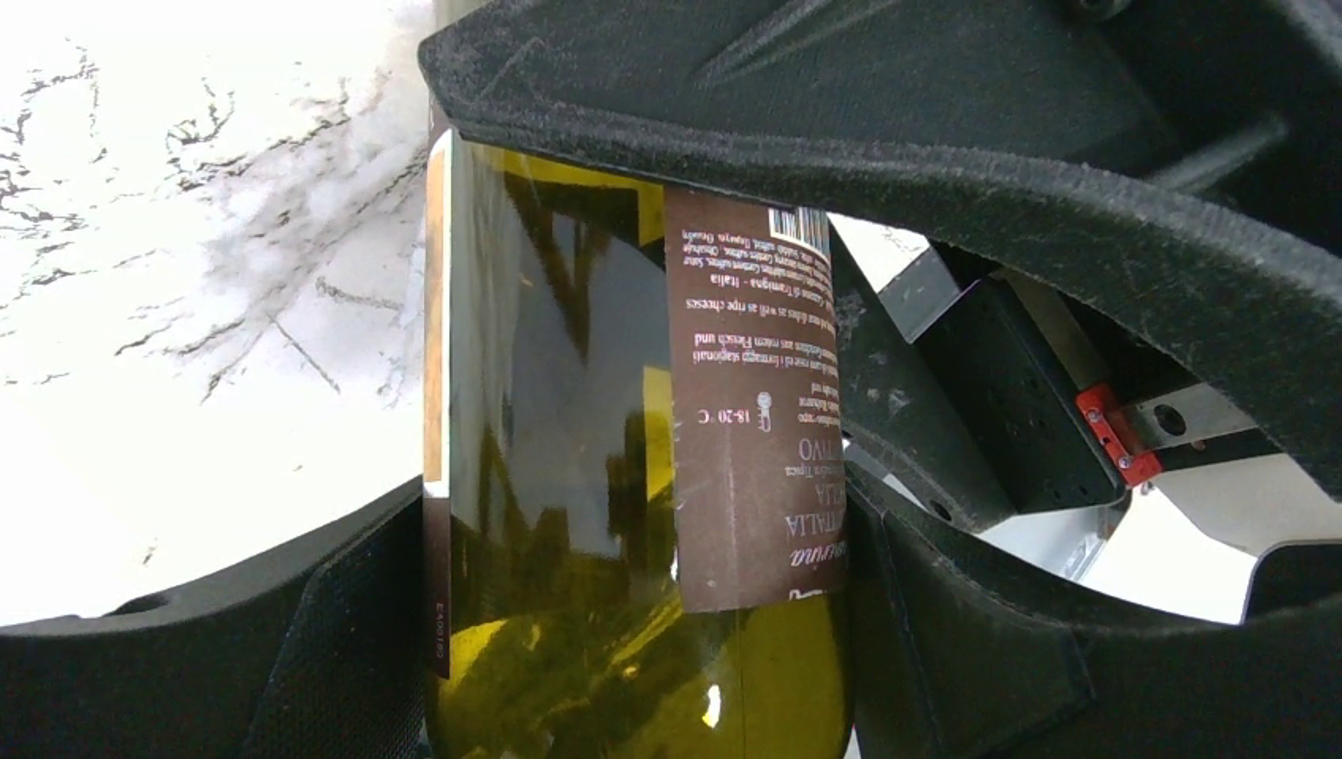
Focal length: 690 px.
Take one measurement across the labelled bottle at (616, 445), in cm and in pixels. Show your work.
Actual span ≈ 6.4 cm
Edge pixels: (426, 445), (841, 445)
Apparent span = 841 - 426 = 415 px
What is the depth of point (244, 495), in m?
0.204
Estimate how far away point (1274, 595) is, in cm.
12.0
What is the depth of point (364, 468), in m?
0.226
